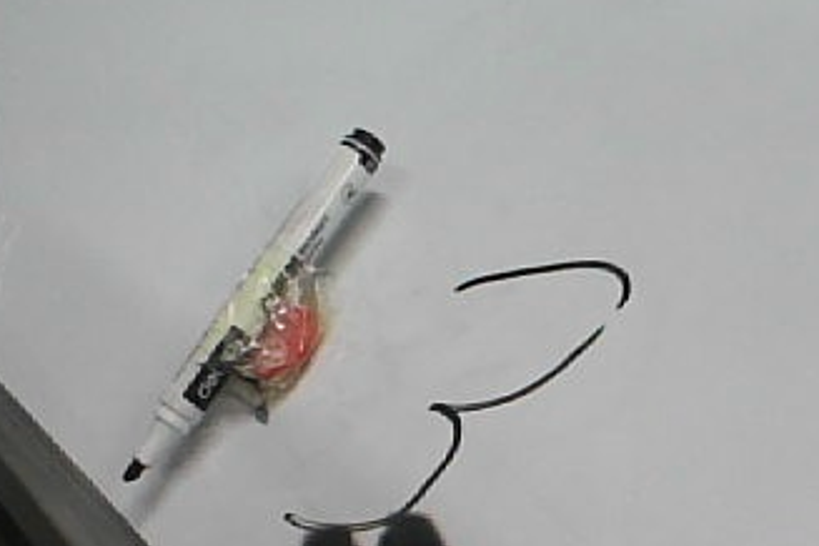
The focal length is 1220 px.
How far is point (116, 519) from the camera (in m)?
0.403
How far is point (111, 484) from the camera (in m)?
0.414
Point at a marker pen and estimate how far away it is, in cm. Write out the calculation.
Pixel: (319, 216)
Edges: (128, 479), (374, 135)
Size in the image = sqrt((374 - 128)^2 + (479 - 135)^2) = 423 px
True size: about 14.0 cm
Depth = focal length * true size / size in the image = 1220 * 14.0 / 423 = 40.4 cm
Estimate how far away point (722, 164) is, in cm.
36.4
